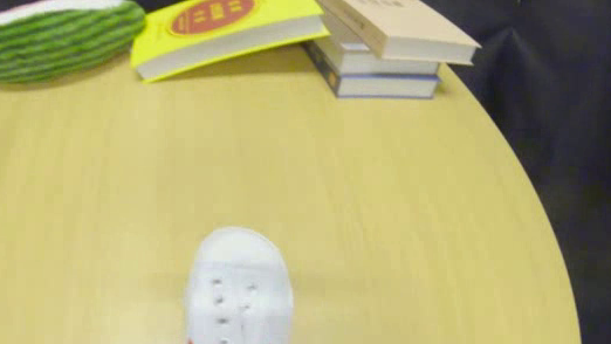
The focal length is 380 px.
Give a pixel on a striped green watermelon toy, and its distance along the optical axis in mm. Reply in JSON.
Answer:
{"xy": [52, 36], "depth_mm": 401}

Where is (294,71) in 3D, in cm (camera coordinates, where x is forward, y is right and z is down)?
(52.8, -0.6, -16.4)

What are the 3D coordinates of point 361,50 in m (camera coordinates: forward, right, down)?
(0.456, 0.082, -0.175)

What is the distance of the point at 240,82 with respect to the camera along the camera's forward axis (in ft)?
1.64

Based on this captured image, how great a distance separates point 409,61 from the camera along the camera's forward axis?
47.7cm

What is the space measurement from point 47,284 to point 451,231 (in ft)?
1.37

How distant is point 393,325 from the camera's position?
0.31 meters

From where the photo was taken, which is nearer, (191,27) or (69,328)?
(69,328)

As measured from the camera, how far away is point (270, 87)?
1.633ft

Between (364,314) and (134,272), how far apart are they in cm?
21.4

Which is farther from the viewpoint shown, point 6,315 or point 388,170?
point 388,170

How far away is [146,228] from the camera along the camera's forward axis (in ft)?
1.09

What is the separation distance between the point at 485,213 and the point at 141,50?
50.8 centimetres

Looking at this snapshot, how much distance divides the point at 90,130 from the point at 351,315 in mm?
382

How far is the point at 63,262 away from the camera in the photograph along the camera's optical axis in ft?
0.95

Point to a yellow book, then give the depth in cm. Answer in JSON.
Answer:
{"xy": [225, 22], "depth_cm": 46.9}

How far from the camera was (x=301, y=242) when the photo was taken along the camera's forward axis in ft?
1.14

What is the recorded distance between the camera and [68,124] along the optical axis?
16.27 inches
